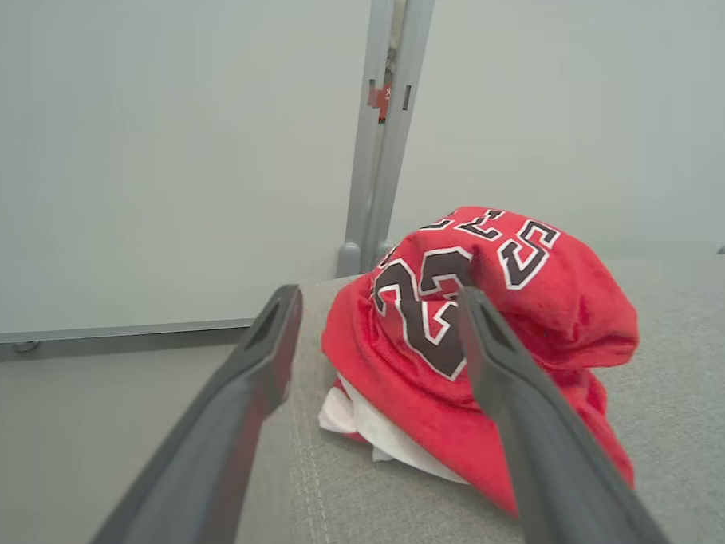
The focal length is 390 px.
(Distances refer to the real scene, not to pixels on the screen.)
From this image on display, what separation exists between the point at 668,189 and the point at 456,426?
867 millimetres

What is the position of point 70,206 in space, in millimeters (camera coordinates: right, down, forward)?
(-402, -89, 530)

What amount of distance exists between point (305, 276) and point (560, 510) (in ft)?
2.142

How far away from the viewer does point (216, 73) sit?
0.489 meters

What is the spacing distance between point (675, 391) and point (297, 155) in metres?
0.511

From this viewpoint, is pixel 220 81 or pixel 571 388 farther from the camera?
pixel 220 81

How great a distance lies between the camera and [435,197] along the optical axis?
2.213 feet

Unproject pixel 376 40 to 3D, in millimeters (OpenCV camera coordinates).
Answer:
(19, -312, 517)

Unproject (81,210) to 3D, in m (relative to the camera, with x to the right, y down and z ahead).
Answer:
(-0.391, -0.085, 0.537)

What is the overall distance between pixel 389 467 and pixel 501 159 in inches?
22.38

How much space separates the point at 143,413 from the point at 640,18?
0.990m

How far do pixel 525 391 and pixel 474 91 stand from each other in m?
0.607

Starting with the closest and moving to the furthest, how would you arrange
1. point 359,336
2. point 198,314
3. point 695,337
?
point 359,336
point 695,337
point 198,314

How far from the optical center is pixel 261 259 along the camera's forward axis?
0.654 meters

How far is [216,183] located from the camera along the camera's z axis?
0.566 metres

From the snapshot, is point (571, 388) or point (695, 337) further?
point (695, 337)

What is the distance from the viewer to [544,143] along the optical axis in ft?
2.170

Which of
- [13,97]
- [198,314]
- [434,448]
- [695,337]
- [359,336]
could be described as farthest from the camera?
[198,314]

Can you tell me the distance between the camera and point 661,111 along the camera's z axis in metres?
0.680

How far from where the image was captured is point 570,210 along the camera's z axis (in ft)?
2.494

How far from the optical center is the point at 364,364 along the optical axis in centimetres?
23.9

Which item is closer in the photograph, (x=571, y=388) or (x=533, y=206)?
(x=571, y=388)

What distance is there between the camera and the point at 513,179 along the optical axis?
2.258 feet
